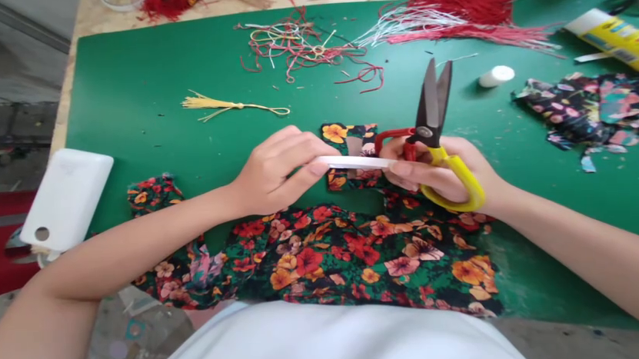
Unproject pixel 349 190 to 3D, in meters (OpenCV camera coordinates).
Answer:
(0.029, 0.014, 0.266)

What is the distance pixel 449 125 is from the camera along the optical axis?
0.890 feet

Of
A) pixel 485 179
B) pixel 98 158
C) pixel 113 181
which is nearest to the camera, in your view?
pixel 485 179

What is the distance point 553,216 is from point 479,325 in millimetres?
147

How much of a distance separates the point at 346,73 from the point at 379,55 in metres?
0.044

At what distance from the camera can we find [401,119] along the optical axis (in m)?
0.272

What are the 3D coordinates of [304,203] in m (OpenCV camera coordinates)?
(-0.018, 0.032, 0.268)

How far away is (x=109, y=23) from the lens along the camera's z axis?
261mm

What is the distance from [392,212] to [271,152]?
0.145 meters

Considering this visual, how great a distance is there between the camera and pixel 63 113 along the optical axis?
0.266m

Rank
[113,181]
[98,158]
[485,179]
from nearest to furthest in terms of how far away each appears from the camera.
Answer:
[485,179] < [98,158] < [113,181]

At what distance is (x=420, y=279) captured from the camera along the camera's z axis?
0.256m

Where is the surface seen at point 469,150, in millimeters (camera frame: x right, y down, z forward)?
(109, -31, 204)

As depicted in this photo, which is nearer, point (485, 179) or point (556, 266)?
point (485, 179)

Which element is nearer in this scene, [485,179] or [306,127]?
[485,179]

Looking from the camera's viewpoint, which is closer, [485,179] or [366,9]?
[485,179]

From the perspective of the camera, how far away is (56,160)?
23.8 cm

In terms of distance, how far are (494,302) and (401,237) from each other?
0.103 m

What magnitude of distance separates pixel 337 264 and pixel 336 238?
0.033 meters

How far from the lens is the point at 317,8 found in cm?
25.9

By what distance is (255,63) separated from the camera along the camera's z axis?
0.865 ft

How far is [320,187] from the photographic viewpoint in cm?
27.2

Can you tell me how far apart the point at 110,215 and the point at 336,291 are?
279 mm
